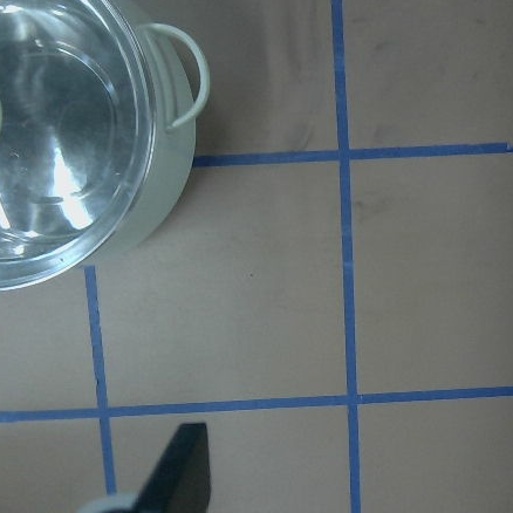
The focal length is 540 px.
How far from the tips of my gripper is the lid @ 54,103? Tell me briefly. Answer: Estimated at 41.2 cm.
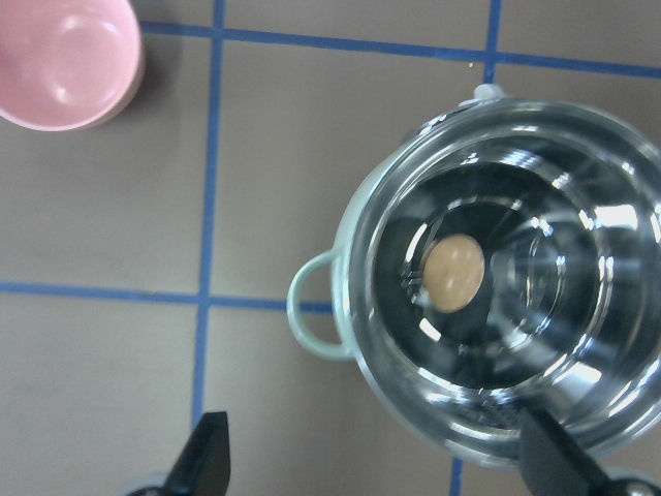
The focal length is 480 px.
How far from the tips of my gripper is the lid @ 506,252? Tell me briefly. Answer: Estimated at 27.7 cm.
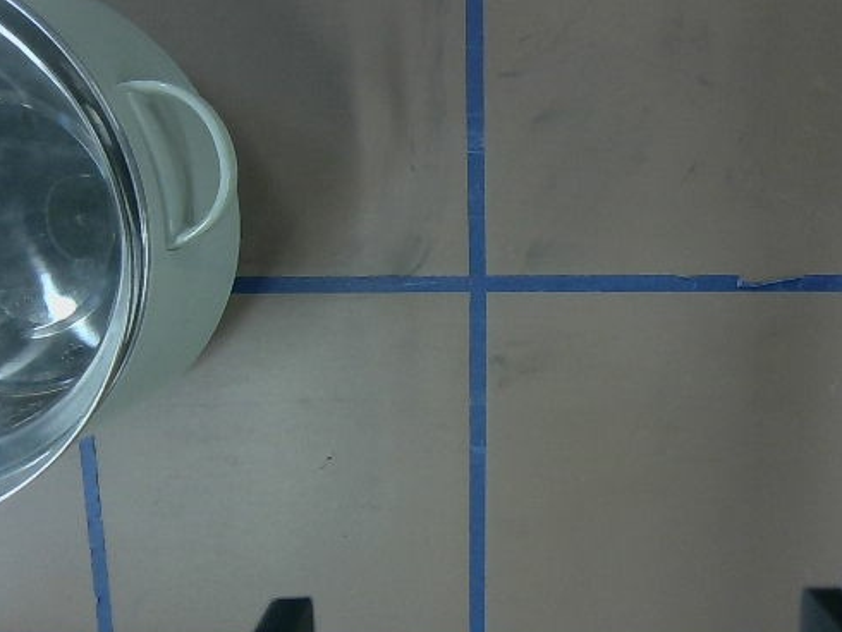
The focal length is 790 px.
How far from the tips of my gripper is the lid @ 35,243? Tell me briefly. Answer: Estimated at 39.0 cm.
